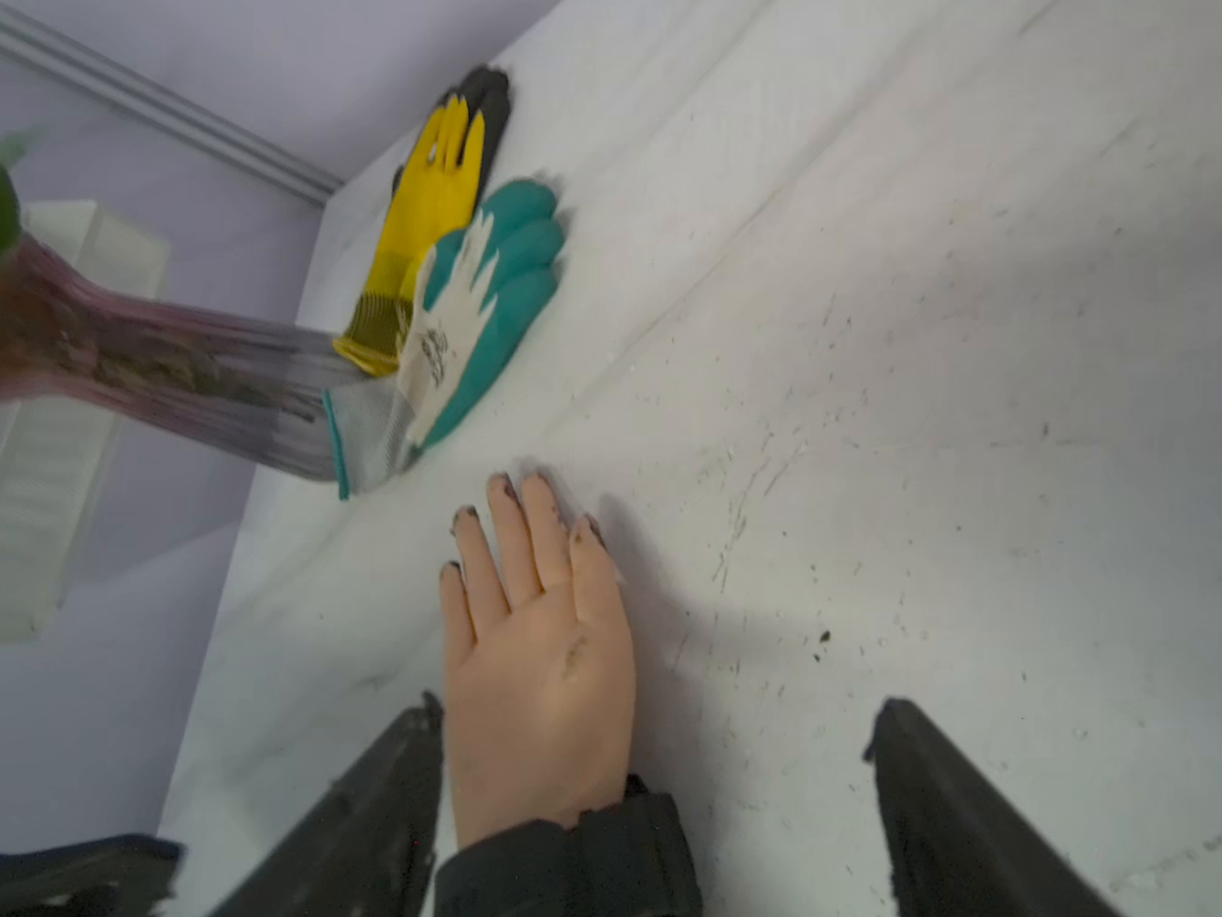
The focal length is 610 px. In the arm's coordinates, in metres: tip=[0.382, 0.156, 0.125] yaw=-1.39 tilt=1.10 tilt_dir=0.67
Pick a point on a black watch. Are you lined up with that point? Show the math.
Black watch: at (543, 880)
Where the gripper would land if lowered straight down: (924, 724)
Error right in the picture ~ -0.098 m
Error up in the picture ~ -0.040 m
Picture right, in the arm's axes = (cos(yaw), sin(yaw)) = (cos(-1.39), sin(-1.39)) = (0.180, -0.984)
Picture up, in the arm's axes = (-sin(yaw), cos(yaw)) = (0.984, 0.180)
Move = error right * picture right + error up * picture up = -0.098 * (0.180, -0.984) + (-0.040) * (0.984, 0.180) = (-0.057, 0.089) m
New position = tip + move = (0.382, 0.156) + (-0.057, 0.089) = (0.325, 0.245) m
Distance to move = sqrt((-0.057)**2 + 0.089**2) = 0.106 m
Lined up (within 0.02 m)? 0.106 >= 0.02, so no
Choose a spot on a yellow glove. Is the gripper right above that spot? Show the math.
Yellow glove: at (440, 177)
Where the gripper would land if lowered straight down: (924, 724)
Error right in the picture ~ -0.284 m
Error up in the picture ~ 0.330 m
Picture right, in the arm's axes = (cos(yaw), sin(yaw)) = (cos(-1.39), sin(-1.39)) = (0.180, -0.984)
Picture up, in the arm's axes = (-sin(yaw), cos(yaw)) = (0.984, 0.180)
Move = error right * picture right + error up * picture up = -0.284 * (0.180, -0.984) + 0.330 * (0.984, 0.180) = (0.274, 0.339) m
New position = tip + move = (0.382, 0.156) + (0.274, 0.339) = (0.656, 0.495) m
Distance to move = sqrt(0.274**2 + 0.339**2) = 0.436 m
Lined up (within 0.02 m)? 0.436 >= 0.02, so no
